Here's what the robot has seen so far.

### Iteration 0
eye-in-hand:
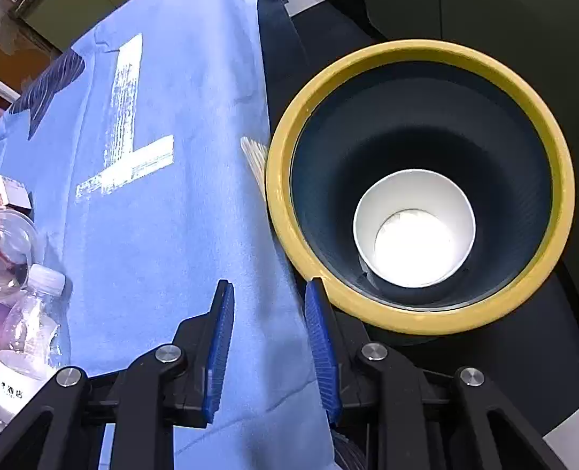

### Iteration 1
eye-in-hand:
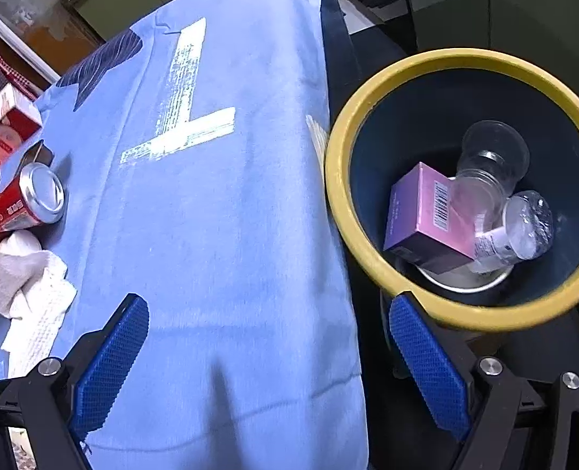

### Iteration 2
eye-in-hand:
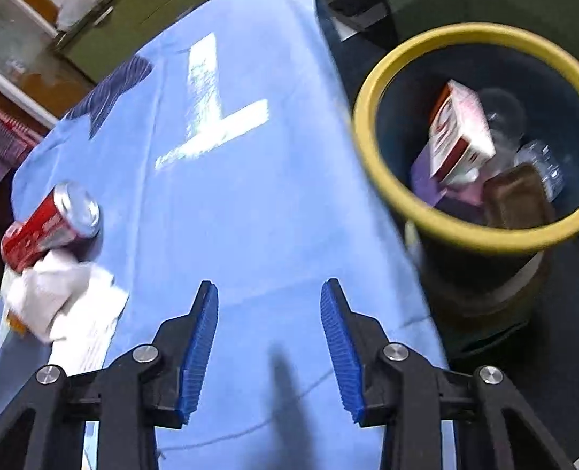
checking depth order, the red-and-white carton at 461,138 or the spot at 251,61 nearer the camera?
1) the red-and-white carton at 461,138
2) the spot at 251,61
1) the red-and-white carton at 461,138
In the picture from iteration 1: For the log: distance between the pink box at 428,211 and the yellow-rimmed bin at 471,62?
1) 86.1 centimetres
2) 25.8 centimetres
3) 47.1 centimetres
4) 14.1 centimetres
4) 14.1 centimetres
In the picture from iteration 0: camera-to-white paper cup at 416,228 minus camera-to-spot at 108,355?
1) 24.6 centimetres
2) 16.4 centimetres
2) 16.4 centimetres
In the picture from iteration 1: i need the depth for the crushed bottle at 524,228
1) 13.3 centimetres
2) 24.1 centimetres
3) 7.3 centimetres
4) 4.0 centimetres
2) 24.1 centimetres
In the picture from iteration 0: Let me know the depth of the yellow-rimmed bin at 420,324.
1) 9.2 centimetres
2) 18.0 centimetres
2) 18.0 centimetres
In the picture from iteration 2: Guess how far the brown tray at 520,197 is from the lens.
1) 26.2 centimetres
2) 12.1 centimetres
1) 26.2 centimetres
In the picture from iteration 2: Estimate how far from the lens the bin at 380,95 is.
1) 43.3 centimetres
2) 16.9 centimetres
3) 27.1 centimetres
3) 27.1 centimetres
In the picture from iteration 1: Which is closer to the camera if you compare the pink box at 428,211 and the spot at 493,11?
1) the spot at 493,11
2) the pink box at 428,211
2) the pink box at 428,211
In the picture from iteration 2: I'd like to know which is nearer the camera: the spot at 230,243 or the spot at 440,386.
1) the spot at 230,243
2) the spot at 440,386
2) the spot at 440,386
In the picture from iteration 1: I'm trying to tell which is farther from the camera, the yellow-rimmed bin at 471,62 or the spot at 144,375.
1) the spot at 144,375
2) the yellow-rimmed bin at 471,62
2) the yellow-rimmed bin at 471,62
